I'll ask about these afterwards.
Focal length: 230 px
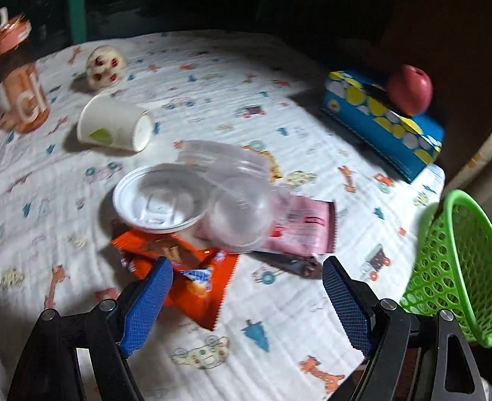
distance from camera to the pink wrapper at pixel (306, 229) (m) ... 0.214
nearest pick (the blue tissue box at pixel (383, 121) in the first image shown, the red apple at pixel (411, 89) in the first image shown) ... red apple
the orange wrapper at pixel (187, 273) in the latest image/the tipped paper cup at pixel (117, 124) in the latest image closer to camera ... orange wrapper
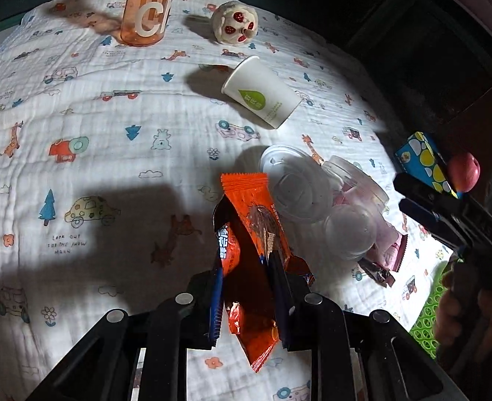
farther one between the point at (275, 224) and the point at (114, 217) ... point at (114, 217)
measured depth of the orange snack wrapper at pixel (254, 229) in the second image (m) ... 0.114
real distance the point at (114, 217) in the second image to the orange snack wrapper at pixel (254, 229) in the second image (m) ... 0.123
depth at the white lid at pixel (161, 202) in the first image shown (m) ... 0.213
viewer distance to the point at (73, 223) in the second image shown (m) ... 0.146
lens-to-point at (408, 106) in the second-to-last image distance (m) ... 0.266
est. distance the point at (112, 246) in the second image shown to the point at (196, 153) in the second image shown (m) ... 0.122
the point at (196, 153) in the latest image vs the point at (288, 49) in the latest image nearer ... point at (196, 153) in the latest image
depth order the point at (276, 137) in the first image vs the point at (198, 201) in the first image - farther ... point at (276, 137) in the first image
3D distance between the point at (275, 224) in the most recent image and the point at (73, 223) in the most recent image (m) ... 0.158
